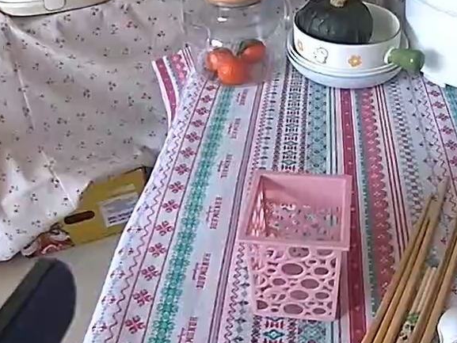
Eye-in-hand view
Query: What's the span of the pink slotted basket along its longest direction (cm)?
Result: Probably 11.5 cm.
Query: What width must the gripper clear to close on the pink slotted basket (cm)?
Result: Looks like 7.5 cm.
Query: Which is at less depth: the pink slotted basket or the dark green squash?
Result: Should be the pink slotted basket.
